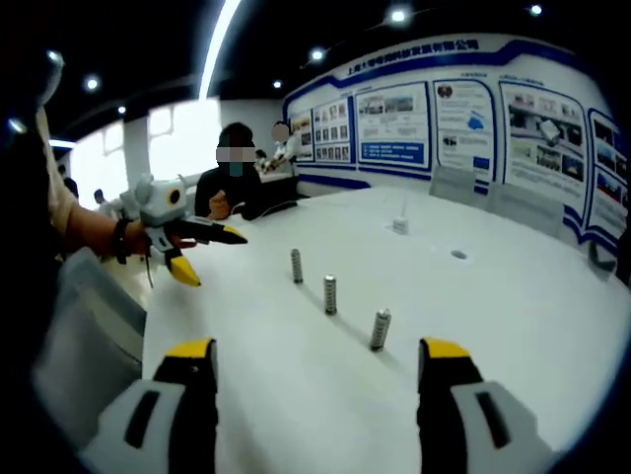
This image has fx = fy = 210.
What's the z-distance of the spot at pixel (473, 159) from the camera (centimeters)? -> 145.7cm
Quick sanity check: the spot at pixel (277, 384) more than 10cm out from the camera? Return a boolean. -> true
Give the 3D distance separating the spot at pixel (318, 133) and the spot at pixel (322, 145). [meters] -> 0.254m
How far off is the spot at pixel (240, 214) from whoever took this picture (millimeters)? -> 755mm
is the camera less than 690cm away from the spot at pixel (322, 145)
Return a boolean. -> true
